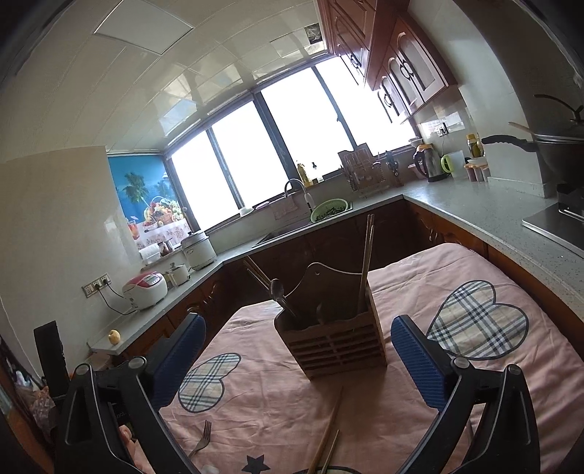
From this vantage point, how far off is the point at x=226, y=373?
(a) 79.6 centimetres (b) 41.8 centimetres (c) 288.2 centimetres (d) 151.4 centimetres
b
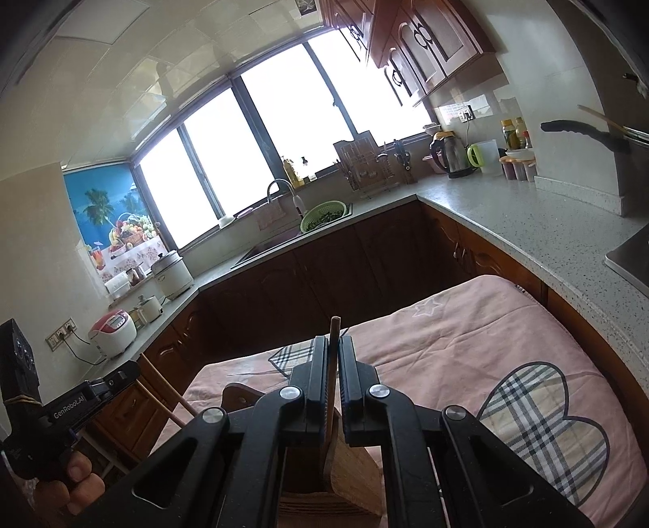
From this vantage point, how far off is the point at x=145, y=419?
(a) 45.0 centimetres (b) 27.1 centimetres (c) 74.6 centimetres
c
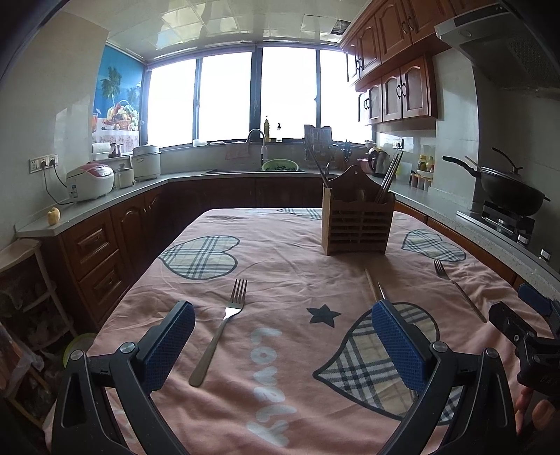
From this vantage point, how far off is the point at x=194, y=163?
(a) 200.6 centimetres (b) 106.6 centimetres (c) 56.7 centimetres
a
